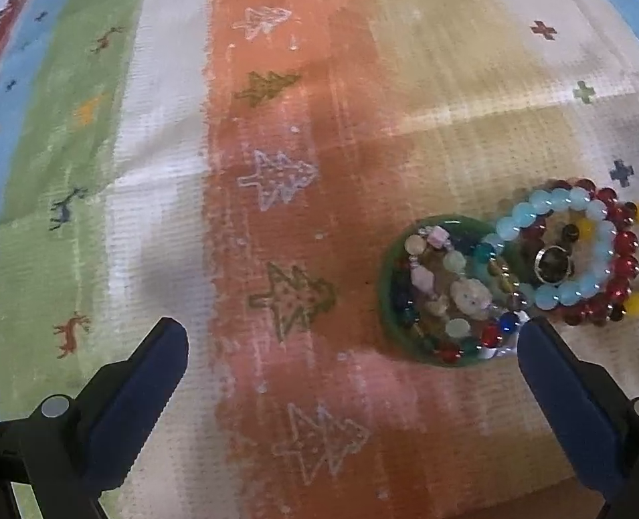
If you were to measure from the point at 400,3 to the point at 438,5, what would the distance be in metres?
0.03

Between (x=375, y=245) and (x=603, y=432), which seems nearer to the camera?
(x=603, y=432)

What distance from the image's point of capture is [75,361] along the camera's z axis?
20.2 cm

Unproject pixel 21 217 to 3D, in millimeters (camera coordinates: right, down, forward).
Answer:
(-216, -22, 239)

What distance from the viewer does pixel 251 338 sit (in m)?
0.19

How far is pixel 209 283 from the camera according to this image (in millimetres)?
202

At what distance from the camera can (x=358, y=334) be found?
0.616ft

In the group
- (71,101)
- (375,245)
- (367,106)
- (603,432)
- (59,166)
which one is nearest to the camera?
(603,432)

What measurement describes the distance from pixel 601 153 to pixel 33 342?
359 millimetres

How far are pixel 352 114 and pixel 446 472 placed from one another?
19.4cm

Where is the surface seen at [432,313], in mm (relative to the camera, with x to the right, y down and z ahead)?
(52, 26, 184)

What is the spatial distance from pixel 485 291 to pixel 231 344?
4.72 inches

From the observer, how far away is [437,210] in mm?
199

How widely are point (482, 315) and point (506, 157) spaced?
0.09 metres

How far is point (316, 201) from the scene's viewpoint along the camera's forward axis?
21.1 centimetres

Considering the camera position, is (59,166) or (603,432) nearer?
(603,432)

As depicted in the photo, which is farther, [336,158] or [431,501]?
[336,158]

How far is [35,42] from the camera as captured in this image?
1.035ft

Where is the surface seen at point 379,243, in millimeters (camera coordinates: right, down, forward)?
(29, -8, 200)

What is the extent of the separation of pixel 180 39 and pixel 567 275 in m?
0.30

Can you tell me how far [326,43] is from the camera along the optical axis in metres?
0.24

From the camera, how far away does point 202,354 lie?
0.19 meters

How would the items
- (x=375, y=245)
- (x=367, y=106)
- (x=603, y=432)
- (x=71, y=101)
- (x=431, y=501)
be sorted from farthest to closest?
(x=71, y=101) > (x=367, y=106) > (x=375, y=245) > (x=431, y=501) > (x=603, y=432)
